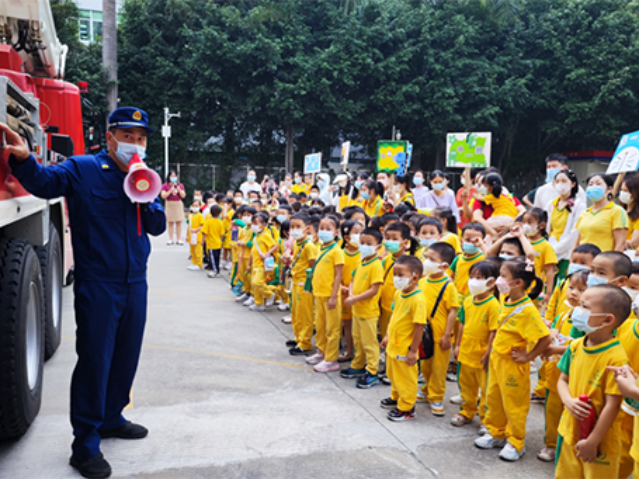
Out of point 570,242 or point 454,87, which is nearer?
point 570,242

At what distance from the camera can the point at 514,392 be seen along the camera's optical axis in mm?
3576

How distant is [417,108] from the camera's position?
2616 cm

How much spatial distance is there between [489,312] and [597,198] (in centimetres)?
203

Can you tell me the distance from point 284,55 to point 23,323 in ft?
78.4

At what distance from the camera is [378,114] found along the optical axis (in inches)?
1046

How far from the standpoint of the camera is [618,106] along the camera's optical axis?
1062 inches

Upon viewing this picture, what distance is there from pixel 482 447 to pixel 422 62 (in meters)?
25.0

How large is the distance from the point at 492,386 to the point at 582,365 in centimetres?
91

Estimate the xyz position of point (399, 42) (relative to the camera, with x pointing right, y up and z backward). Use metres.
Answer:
(3.67, 9.06, -26.06)

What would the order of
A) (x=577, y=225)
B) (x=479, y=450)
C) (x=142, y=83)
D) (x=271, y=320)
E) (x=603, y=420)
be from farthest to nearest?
(x=142, y=83) > (x=271, y=320) > (x=577, y=225) > (x=479, y=450) > (x=603, y=420)

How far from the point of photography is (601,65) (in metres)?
27.1

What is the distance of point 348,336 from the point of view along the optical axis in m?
5.68

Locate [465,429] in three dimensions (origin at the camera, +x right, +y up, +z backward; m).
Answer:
(1.04, -1.35, -4.06)

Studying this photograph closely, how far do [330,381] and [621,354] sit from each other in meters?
2.63

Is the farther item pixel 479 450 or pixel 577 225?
pixel 577 225

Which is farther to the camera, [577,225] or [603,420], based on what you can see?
[577,225]

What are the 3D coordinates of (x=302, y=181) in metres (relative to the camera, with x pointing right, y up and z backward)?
(-0.47, 1.58, -15.35)

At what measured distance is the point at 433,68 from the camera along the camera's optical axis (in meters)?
25.9

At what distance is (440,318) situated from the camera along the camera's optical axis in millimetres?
4439

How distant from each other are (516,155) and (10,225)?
30721 millimetres

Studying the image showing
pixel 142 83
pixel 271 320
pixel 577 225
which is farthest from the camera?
pixel 142 83

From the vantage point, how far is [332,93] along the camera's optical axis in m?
25.6
